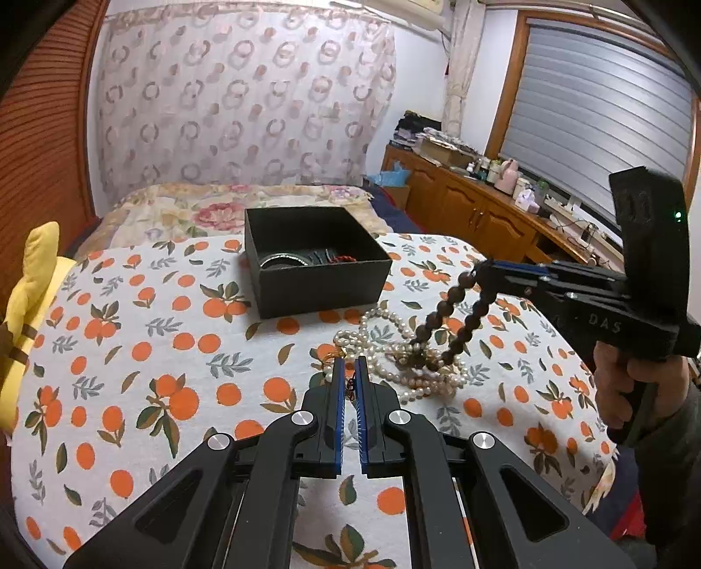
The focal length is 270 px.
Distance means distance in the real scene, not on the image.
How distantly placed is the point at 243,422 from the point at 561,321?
0.208 m

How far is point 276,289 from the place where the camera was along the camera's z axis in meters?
0.224

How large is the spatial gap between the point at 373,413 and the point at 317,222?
0.952ft

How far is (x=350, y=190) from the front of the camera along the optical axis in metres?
1.464

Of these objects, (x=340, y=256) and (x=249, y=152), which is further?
(x=249, y=152)

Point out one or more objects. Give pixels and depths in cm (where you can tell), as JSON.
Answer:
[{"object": "brown bead strand", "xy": [472, 320]}, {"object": "orange-print cloth", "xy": [132, 350], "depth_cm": 17.5}, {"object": "black box", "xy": [316, 280], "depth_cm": 23.6}]

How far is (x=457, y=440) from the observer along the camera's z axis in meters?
0.070

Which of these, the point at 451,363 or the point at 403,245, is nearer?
the point at 451,363

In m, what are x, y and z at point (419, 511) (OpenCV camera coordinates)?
(0.015, 0.048, 0.044)

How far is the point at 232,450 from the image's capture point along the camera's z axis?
6.4 cm

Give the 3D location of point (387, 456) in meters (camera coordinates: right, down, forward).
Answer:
(0.011, 0.046, 0.068)

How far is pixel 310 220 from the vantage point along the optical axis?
330mm

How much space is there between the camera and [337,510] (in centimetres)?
13.0

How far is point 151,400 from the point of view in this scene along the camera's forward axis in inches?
5.95

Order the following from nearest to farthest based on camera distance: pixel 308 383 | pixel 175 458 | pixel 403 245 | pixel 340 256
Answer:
pixel 175 458, pixel 308 383, pixel 340 256, pixel 403 245

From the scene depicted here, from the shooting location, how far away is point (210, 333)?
0.215 metres

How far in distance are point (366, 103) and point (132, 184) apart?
6.370 feet

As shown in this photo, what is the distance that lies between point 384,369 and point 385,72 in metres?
2.338
